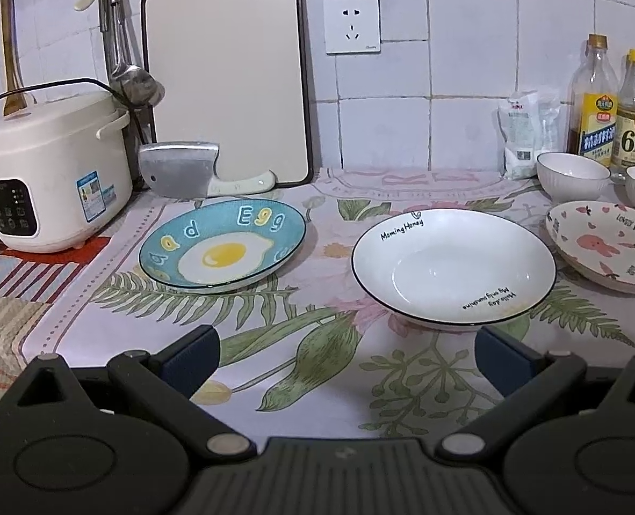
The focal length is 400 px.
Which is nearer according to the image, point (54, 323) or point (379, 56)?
point (54, 323)

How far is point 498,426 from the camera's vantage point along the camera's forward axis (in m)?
0.064

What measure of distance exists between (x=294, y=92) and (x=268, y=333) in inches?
15.51

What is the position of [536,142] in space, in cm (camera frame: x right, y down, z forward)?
(35.9, -18.7, 57.0)

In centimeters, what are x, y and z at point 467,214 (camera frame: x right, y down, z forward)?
(17.4, -4.9, 44.3)

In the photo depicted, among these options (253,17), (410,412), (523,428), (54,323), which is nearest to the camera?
(523,428)

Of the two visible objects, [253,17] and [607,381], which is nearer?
[607,381]

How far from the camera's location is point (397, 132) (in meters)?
0.641

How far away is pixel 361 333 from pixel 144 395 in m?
0.282

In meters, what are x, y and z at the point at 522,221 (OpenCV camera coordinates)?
(0.274, -0.047, 0.485)

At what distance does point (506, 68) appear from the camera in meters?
0.555

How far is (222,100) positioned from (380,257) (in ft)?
1.252

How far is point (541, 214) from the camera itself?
493 millimetres

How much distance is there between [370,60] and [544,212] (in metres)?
0.356

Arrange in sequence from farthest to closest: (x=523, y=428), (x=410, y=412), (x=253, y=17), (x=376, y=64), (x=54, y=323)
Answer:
(x=376, y=64) > (x=253, y=17) > (x=54, y=323) > (x=410, y=412) > (x=523, y=428)

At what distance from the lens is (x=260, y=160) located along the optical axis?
0.632 metres

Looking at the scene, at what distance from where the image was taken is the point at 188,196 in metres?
0.650

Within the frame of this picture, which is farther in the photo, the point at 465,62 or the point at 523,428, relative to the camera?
the point at 465,62

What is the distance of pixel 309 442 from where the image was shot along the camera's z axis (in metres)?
0.063

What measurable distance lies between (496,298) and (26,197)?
59.9cm

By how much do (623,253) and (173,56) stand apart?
720 mm

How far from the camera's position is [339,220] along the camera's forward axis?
0.529 meters

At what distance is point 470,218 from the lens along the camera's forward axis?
1.444ft
